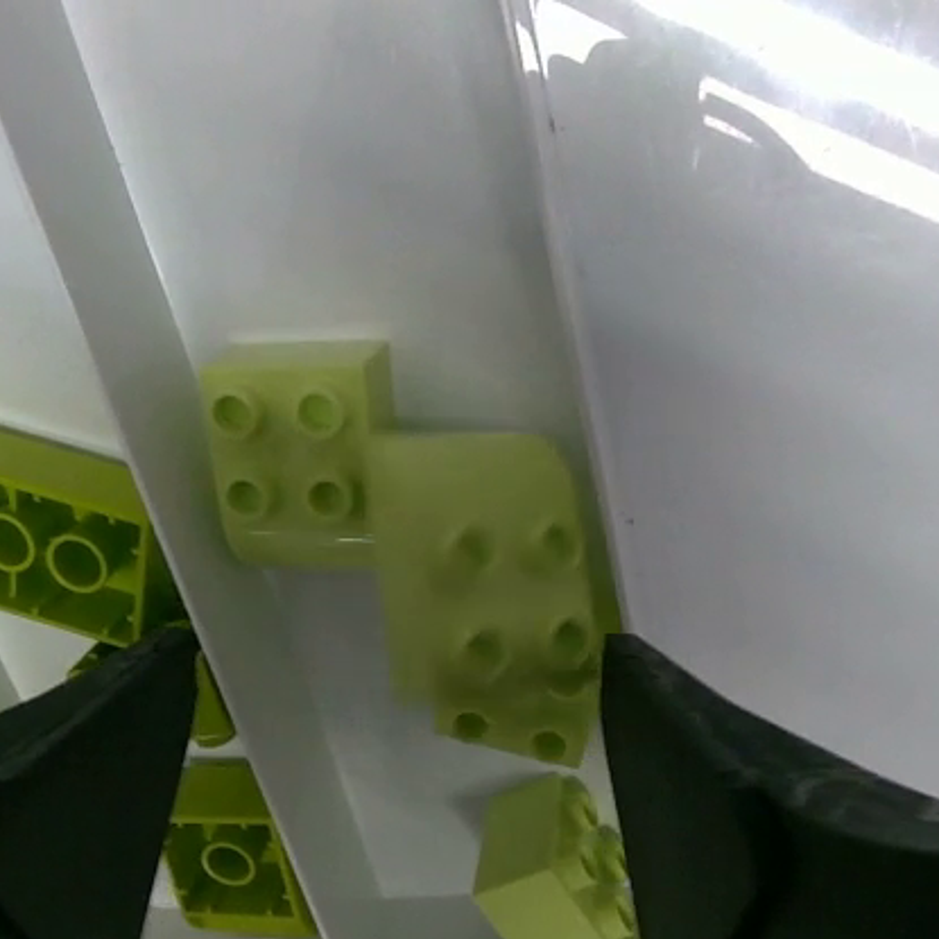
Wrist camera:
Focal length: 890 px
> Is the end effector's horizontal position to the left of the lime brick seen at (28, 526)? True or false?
false
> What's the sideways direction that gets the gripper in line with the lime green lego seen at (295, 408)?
left
